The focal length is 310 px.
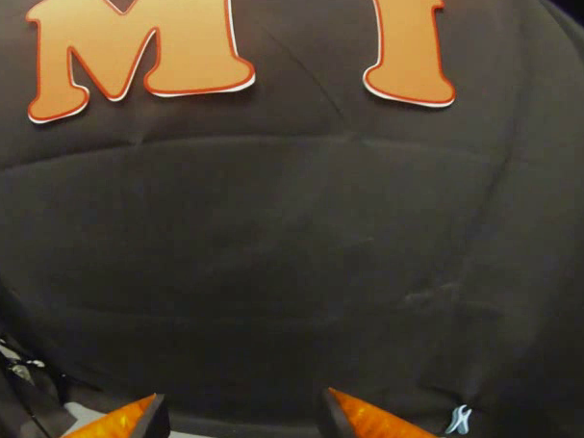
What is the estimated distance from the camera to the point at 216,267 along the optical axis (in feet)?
1.698

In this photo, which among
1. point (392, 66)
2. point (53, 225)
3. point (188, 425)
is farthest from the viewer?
point (188, 425)

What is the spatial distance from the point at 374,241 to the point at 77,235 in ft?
1.742

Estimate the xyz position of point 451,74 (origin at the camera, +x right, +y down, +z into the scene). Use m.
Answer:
(0.252, -0.267, 0.392)

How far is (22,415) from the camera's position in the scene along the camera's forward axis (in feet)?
1.927

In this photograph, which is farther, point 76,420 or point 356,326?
point 76,420

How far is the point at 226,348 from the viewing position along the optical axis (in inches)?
24.43

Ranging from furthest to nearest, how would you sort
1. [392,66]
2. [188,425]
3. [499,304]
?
[188,425], [499,304], [392,66]

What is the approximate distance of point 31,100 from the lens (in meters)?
0.360

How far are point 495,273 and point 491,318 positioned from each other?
0.145 meters

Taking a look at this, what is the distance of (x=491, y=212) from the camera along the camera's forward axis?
1.631ft

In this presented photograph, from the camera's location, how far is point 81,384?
2.851 ft

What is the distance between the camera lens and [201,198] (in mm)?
460

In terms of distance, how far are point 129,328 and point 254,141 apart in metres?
0.549

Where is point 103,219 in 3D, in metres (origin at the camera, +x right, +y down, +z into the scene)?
(-0.320, -0.011, 0.475)

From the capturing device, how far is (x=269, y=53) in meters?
0.372

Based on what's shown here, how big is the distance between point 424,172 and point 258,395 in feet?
2.395

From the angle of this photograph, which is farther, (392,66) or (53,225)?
(53,225)

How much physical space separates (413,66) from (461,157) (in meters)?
0.176

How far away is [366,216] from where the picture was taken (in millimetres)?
481

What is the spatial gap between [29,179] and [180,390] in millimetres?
748

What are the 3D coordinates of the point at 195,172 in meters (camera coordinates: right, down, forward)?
(-0.136, -0.081, 0.441)

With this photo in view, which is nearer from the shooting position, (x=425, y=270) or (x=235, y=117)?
(x=235, y=117)
